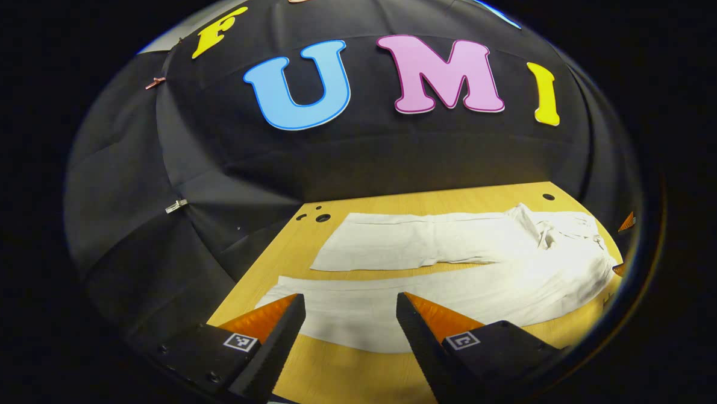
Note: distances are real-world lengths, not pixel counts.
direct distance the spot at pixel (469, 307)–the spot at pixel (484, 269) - 9.5 cm
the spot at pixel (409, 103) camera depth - 41.2 cm
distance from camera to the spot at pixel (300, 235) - 54.1 cm
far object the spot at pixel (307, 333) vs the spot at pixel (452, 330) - the spot at pixel (307, 333)
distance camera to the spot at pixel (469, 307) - 22.7 cm
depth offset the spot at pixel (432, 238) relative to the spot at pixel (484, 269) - 11.9 cm
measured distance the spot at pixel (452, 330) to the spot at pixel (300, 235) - 51.9 cm
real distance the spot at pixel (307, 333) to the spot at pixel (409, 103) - 58.9 cm
